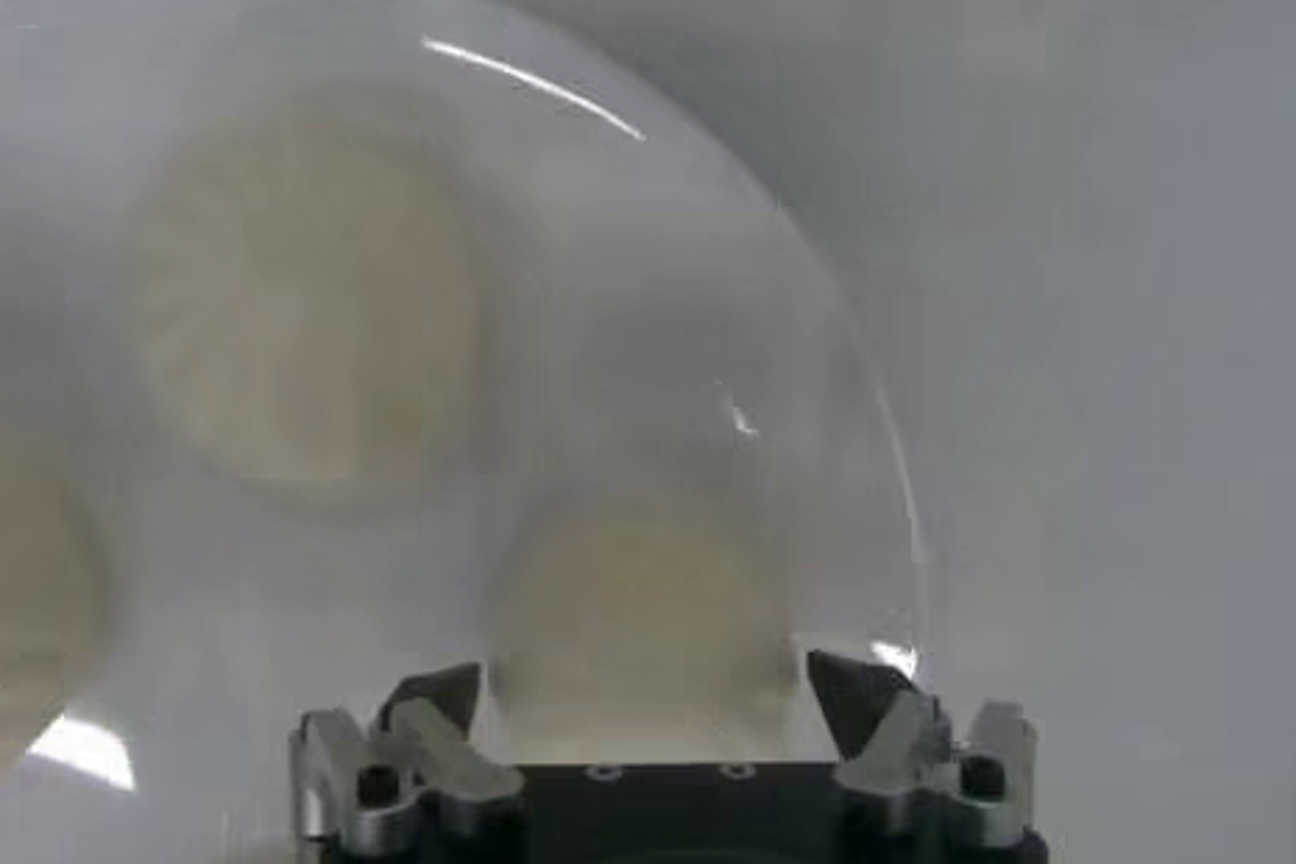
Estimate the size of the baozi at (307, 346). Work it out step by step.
Real size ≈ 9.1 cm
Opposite edges: (307, 107), (307, 494)
Apparent size = 494 − 107 = 387 px
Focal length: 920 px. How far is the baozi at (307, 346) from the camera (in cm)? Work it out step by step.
Distance = focal length × real size / apparent size = 920 × 9.1 / 387 = 21.6 cm
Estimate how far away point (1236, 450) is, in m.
0.304
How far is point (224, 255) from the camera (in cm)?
21.4
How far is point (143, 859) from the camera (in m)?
0.219
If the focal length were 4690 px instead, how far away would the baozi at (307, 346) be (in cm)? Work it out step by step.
Distance = focal length × real size / apparent size = 4690 × 9.1 / 387 = 110.3 cm
